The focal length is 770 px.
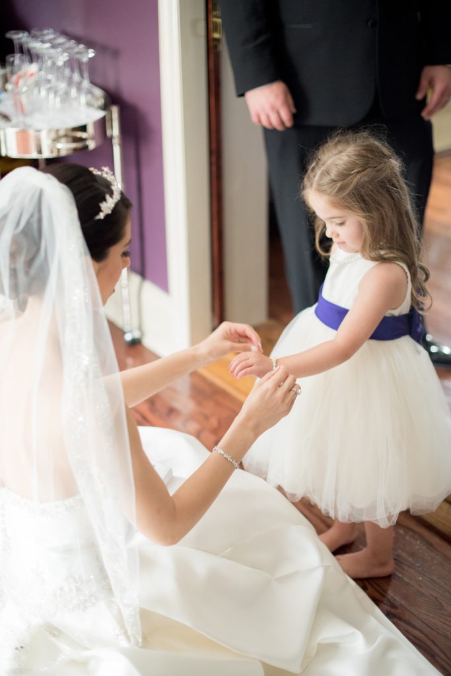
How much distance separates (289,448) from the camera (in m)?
1.78

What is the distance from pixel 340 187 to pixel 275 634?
89 centimetres

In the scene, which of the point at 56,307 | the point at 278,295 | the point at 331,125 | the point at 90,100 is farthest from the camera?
the point at 278,295

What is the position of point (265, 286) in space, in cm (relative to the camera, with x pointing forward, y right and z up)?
(308, 16, 21)

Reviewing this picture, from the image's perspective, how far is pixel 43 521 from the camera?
1323 mm

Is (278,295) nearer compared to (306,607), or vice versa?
(306,607)

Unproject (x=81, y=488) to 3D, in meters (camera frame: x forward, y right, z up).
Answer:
(1.26, -0.24, -0.25)

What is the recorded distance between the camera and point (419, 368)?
1761mm

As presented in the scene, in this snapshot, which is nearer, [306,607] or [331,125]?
[306,607]

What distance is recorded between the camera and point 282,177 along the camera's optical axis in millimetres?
2283

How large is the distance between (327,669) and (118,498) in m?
0.51

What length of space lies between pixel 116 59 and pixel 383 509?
1.86 meters

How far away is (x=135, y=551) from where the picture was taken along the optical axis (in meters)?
1.30

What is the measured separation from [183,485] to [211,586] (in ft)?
0.79

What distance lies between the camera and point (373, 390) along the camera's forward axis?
1719 mm

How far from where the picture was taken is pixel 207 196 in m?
2.71

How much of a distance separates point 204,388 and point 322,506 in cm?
106

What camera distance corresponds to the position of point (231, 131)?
272 centimetres

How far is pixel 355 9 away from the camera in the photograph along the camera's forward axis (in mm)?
1957

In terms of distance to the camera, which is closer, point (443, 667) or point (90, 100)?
point (443, 667)

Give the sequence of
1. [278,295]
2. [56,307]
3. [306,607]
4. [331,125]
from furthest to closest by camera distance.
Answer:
[278,295], [331,125], [306,607], [56,307]

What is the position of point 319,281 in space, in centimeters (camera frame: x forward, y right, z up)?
(230, 28, 17)

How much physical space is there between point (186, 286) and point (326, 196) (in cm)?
122
